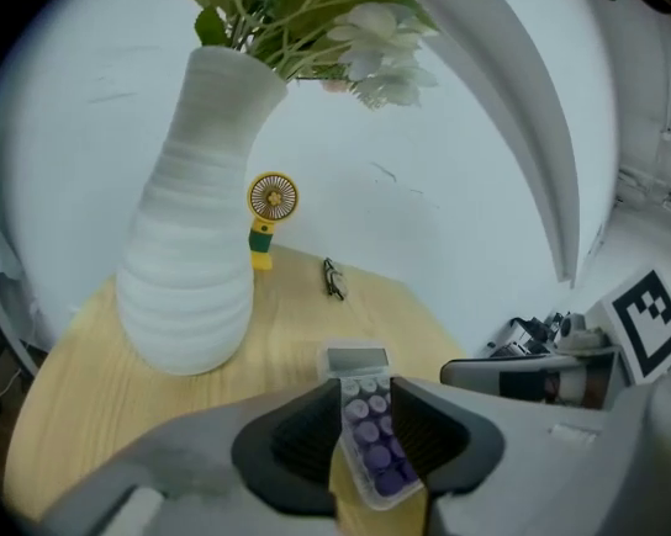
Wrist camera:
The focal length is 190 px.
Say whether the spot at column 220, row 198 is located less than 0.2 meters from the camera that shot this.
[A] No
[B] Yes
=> B
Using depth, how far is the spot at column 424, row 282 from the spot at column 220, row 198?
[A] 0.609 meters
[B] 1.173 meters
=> A
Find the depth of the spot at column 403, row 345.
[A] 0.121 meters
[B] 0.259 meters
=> B
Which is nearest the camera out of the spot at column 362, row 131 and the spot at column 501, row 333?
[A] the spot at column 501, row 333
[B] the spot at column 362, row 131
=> B
